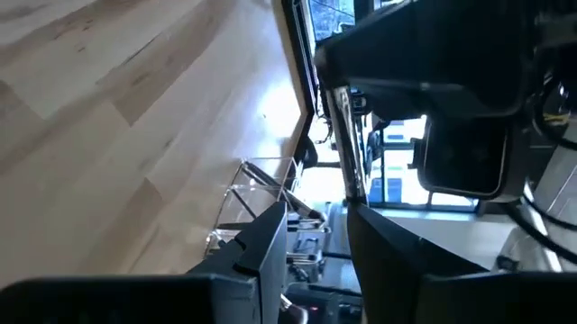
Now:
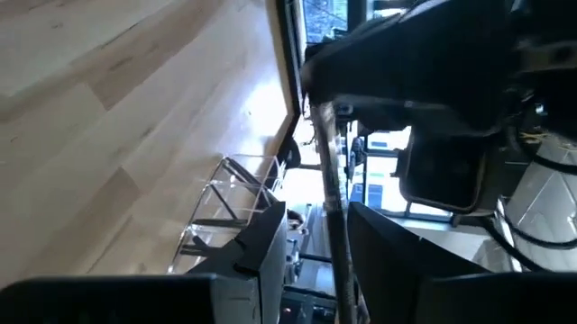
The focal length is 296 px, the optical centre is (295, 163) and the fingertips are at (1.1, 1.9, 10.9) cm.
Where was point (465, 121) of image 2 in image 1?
[484, 102]
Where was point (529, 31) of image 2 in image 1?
[544, 7]
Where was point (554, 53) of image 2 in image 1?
[573, 24]
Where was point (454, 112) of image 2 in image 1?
[472, 93]
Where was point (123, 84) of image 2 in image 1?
[144, 98]
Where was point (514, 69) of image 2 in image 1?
[534, 43]
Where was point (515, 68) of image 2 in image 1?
[535, 42]
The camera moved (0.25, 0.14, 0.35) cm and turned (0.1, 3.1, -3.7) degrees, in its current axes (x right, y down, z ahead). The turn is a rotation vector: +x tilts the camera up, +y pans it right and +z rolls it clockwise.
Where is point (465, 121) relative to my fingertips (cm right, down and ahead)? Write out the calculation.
Same point in image 1: (484, 102)
Lens distortion: small
Without the rotation = (484, 102) rotated by (-0.1, -3.1, 3.7) degrees = (465, 116)
Parallax in y = 116 - 121 = -5 px, too small to triangulate
Depth by eye ≈ 12.0 cm
Right of the camera = (x - centre x) · depth / focal length = (465 - 295) · 12.0 / 296 = 6.9 cm
Down from the camera = (y - centre y) · depth / focal length = (121 - 163) · 12.0 / 296 = -1.7 cm
Offset = (right, down, depth) - fingertips = (6.9, -1.7, 12.0) - (1.1, 1.9, 10.9) = (5.8, -3.6, 1.1) cm
Between the fingers? no
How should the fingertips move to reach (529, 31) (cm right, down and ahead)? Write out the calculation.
Same point in image 1: (544, 7)
Lens distortion: small
Without the rotation = (544, 7) rotated by (-0.1, -3.1, 3.7) degrees = (527, 30)
Parallax in x = 527 - 529 = -2 px, too small to triangulate
Depth by eye ≈ 11.2 cm
Right of the camera ≈ 9.0 cm
Down from the camera ≈ -5.1 cm
Offset = (right, down, depth) - fingertips = (9.0, -5.1, 11.2) - (1.1, 1.9, 10.9) = (7.9, -7.0, 0.3) cm
Between the fingers? no
